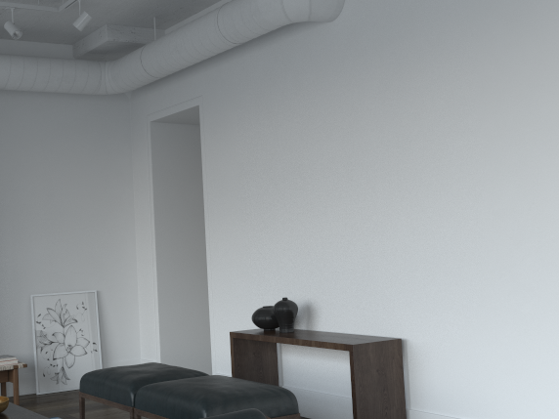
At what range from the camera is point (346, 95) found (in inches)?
225

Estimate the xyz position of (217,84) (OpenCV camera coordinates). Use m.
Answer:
(-0.51, -1.03, 7.06)

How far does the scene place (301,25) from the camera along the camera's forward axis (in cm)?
611

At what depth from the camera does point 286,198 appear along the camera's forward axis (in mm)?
6296

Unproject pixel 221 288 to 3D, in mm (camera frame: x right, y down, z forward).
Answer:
(-476, 645, 7072)

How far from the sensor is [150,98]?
8076 millimetres

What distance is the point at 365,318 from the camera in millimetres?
5618

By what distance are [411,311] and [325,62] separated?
1.79 m

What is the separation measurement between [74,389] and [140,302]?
40.8 inches

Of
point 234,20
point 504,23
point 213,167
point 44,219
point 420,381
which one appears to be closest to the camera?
point 504,23

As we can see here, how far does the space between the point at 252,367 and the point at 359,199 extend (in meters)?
1.50

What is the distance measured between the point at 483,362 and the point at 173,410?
1.70 meters

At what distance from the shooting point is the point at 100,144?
8228 millimetres

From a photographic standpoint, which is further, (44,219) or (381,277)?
(44,219)

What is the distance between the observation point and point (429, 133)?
511cm

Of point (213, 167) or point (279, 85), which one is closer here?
point (279, 85)

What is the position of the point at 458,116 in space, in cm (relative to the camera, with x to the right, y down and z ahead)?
(100, -52, 492)

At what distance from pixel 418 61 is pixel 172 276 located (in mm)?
3796

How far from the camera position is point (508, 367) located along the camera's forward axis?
4.68 metres

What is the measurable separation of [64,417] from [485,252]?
11.4ft

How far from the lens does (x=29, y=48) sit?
25.9ft

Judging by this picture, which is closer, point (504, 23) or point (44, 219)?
point (504, 23)

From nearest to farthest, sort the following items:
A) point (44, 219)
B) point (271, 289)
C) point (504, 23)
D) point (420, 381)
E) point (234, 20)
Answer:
point (504, 23) < point (420, 381) < point (234, 20) < point (271, 289) < point (44, 219)
